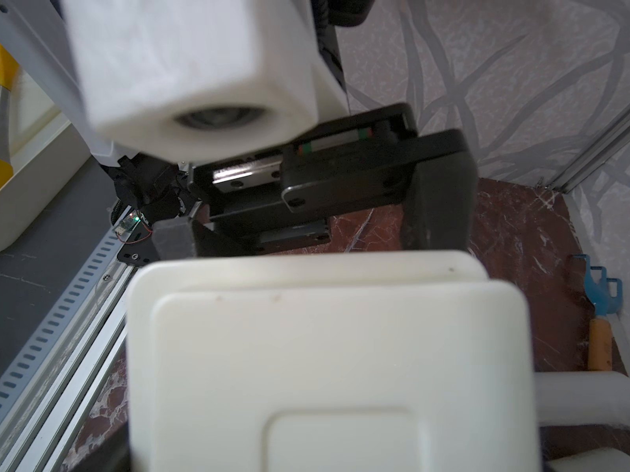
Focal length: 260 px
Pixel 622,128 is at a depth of 47.7 centimetres.
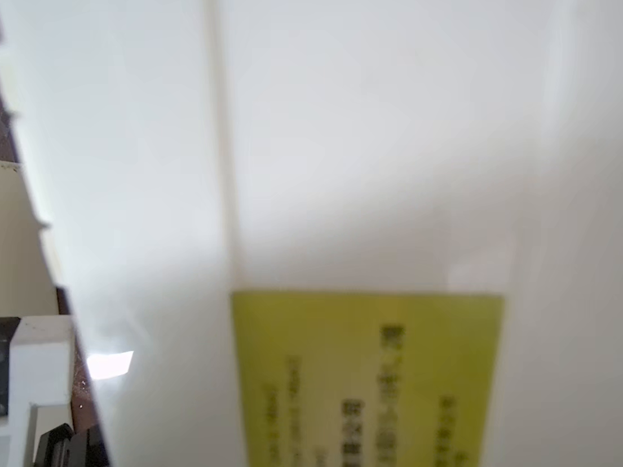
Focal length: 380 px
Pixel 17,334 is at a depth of 15.5 centimetres.
